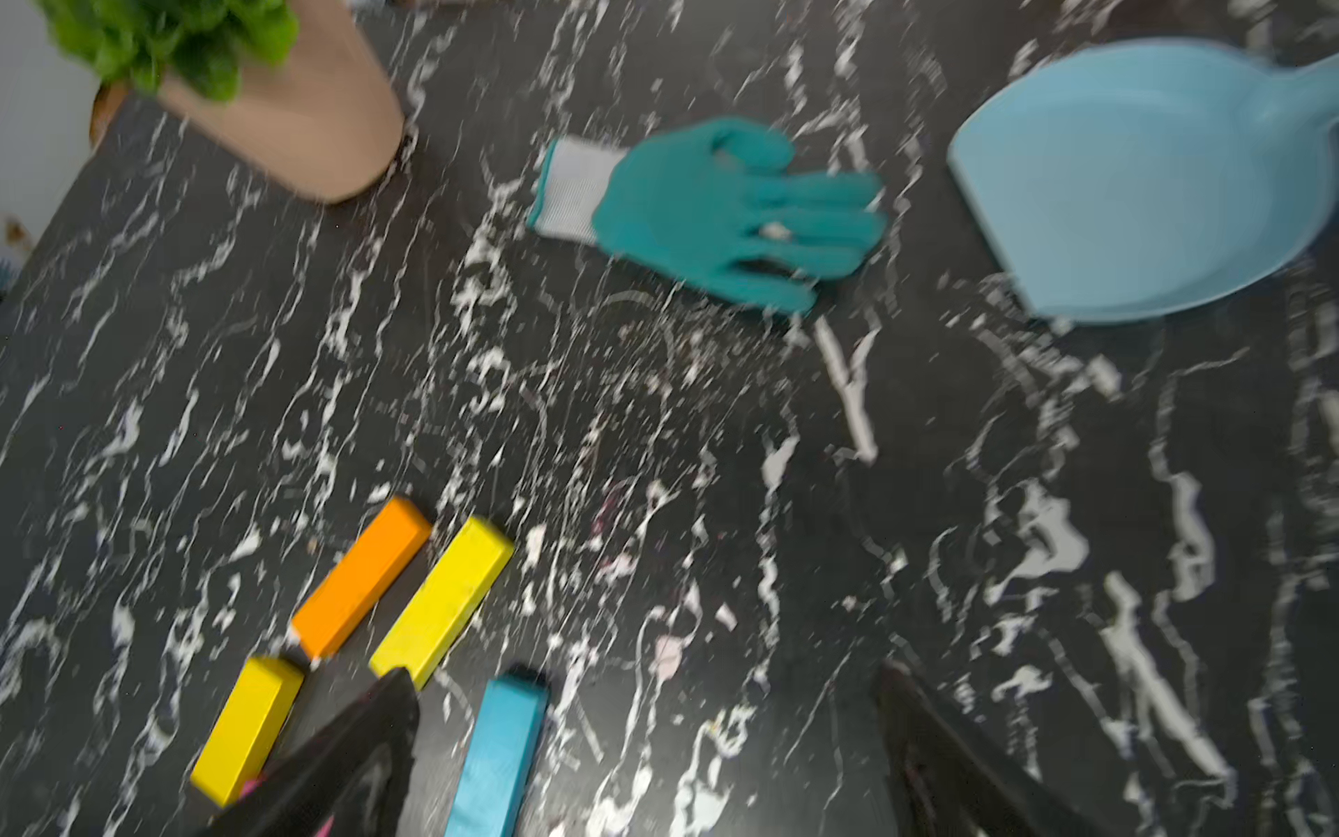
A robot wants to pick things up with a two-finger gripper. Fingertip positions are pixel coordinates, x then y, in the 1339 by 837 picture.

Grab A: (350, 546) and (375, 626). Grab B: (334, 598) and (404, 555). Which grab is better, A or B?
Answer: A

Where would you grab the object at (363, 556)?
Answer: [[348, 546], [391, 608]]

